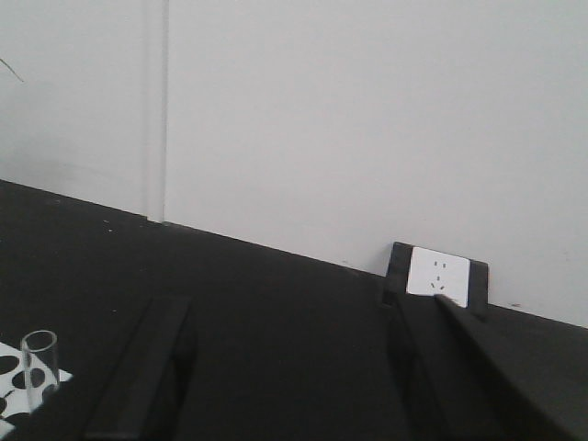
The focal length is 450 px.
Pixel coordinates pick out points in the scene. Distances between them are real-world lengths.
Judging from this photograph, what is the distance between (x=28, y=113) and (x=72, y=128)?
0.095 m

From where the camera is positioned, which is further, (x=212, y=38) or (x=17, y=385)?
(x=212, y=38)

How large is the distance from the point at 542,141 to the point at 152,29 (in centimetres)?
62.5

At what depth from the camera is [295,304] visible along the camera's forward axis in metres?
0.656

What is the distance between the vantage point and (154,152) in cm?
81.6

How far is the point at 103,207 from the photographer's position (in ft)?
2.888

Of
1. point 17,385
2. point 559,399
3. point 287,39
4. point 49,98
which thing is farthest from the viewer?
point 49,98

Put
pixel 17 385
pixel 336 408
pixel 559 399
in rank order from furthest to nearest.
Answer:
pixel 336 408, pixel 17 385, pixel 559 399

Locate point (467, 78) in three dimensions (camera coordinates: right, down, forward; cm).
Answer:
(24.4, -18.1, 65.1)

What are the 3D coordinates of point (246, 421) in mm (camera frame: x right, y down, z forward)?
(-47, 210, 446)

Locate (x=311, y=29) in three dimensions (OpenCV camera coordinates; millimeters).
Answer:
(25, -265, 687)

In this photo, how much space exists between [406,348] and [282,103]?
0.665m

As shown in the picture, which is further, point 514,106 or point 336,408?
point 514,106

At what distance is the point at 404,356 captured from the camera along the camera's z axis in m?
0.100

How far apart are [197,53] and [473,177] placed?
0.477 m

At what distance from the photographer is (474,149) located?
2.216ft

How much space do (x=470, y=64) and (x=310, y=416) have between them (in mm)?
506

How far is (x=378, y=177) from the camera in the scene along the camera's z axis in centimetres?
72.7

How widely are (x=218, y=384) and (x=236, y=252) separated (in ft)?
1.038

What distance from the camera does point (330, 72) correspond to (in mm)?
698

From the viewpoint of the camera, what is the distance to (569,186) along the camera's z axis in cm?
65.6

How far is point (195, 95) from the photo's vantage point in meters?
0.767

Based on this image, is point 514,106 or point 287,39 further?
point 287,39
